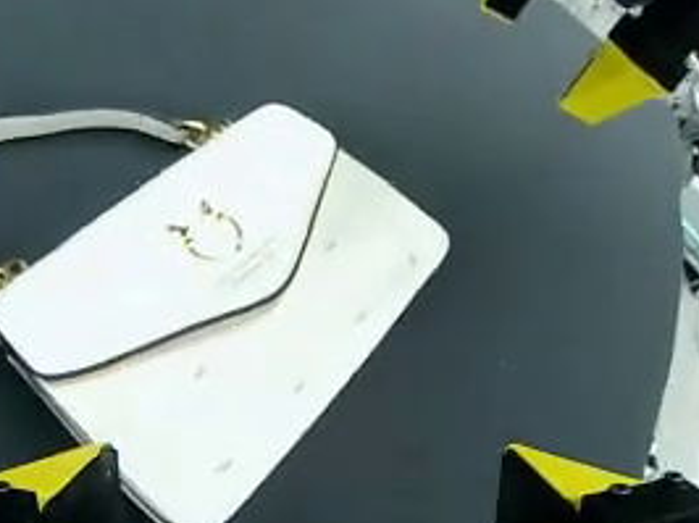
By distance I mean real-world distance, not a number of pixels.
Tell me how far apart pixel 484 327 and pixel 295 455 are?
0.519 ft

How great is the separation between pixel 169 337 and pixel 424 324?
0.17 meters

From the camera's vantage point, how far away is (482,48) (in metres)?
0.54

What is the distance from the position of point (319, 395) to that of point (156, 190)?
0.12 m

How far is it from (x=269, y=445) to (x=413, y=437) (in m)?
0.11

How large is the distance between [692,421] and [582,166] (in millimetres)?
1604

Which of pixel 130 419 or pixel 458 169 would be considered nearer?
pixel 130 419

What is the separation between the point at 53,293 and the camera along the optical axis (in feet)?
0.69

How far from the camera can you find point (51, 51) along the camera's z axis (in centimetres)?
32.6

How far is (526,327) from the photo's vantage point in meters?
0.38

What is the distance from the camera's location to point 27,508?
0.228 ft

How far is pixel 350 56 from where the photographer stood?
441 mm

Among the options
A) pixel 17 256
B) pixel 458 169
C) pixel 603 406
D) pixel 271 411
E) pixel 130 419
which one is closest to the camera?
pixel 130 419

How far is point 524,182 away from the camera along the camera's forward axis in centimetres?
45.3

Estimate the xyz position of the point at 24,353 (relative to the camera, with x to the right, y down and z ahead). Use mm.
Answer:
(-129, 37, 194)

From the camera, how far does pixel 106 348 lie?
8.11 inches

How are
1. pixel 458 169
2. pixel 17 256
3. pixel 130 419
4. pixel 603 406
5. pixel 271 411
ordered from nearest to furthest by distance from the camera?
pixel 130 419, pixel 271 411, pixel 17 256, pixel 603 406, pixel 458 169

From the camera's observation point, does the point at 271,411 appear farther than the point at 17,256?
No

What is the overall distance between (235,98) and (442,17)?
0.28m

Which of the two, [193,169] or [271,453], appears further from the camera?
[193,169]

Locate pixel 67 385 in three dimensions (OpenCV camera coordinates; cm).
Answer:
(-11.2, 5.0, 19.8)

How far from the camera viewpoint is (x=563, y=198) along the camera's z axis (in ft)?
1.53

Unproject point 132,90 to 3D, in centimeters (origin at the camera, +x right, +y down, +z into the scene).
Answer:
(-14.2, -11.4, 33.8)
